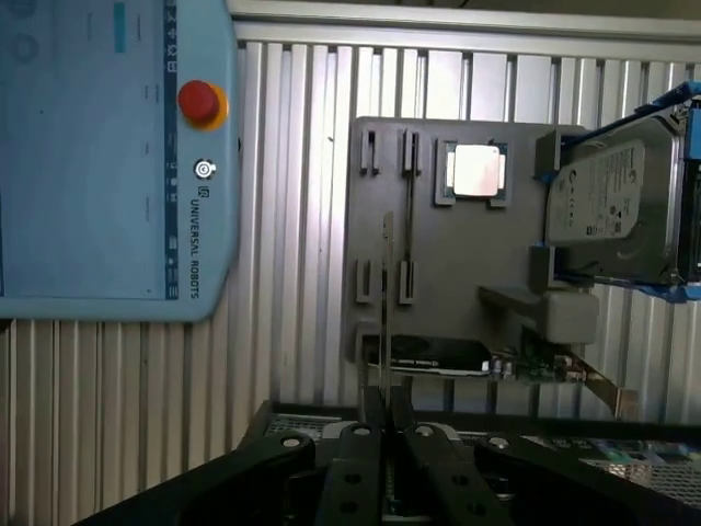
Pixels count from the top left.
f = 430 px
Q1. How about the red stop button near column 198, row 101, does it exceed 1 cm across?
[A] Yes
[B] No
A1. [A] Yes

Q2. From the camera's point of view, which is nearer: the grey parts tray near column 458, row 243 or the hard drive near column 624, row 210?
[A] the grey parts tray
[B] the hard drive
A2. [B] the hard drive

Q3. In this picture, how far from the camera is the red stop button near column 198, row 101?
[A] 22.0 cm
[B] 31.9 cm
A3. [B] 31.9 cm

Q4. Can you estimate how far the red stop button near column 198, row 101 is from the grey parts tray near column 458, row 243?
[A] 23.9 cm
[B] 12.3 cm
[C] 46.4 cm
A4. [A] 23.9 cm

